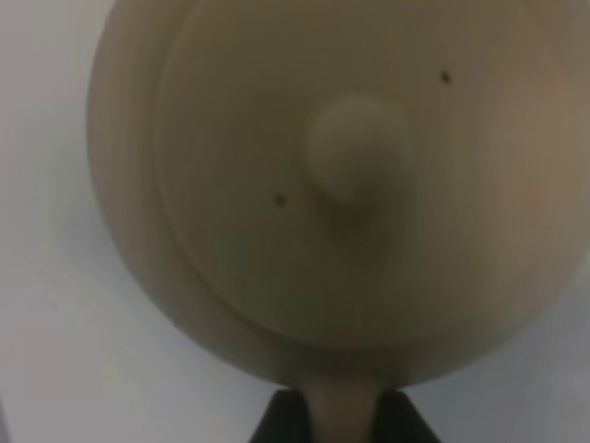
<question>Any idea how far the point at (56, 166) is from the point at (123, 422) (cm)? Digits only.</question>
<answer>9.2</answer>
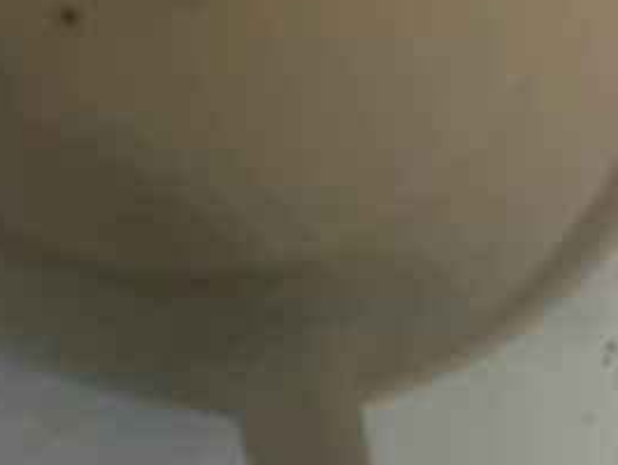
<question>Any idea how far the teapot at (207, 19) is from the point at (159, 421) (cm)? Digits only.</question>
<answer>5.5</answer>
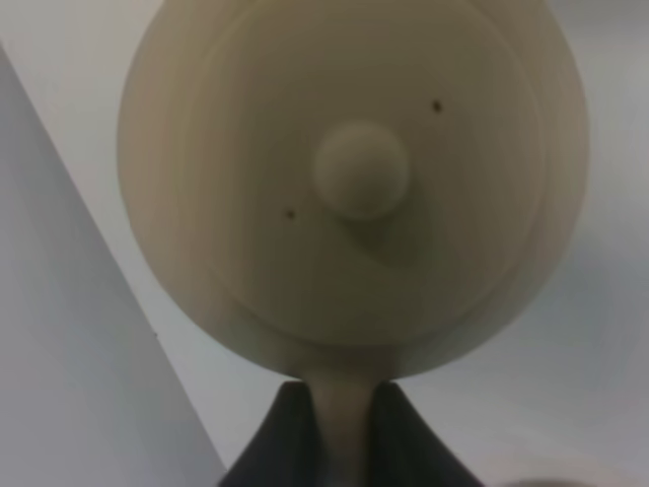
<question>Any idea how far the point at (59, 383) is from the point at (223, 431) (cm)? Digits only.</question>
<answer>7.8</answer>
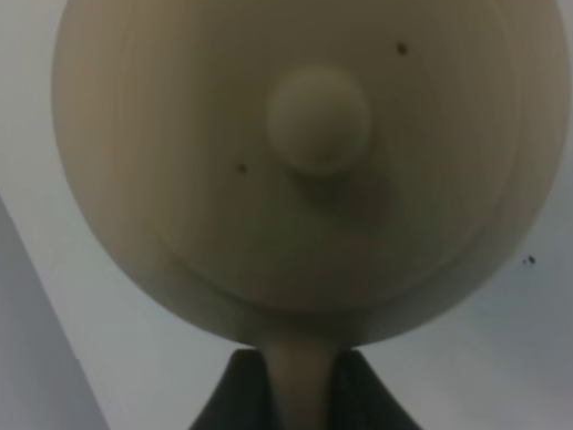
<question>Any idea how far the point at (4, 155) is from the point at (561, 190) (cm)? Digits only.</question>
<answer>24.3</answer>
